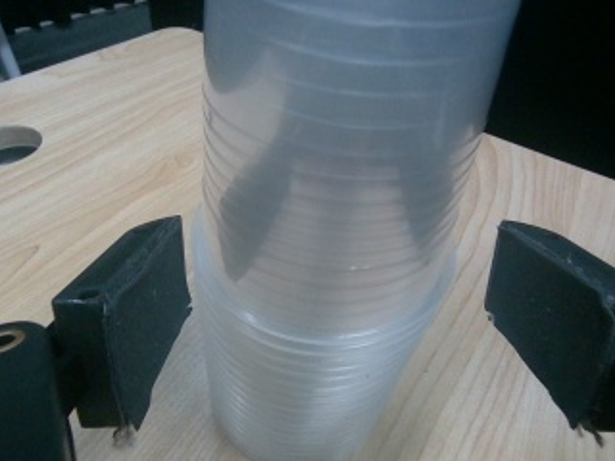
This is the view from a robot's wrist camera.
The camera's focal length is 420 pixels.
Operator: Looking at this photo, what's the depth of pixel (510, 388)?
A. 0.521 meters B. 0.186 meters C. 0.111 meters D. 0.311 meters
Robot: B
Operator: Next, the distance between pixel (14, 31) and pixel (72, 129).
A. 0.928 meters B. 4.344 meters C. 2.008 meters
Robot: C
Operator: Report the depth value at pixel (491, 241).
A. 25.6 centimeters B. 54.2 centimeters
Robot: A
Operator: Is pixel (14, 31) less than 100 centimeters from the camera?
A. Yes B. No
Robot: B
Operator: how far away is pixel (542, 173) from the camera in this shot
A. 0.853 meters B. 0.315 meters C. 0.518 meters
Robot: B
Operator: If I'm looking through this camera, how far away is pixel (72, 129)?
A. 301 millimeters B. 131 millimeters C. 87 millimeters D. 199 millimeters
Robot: A
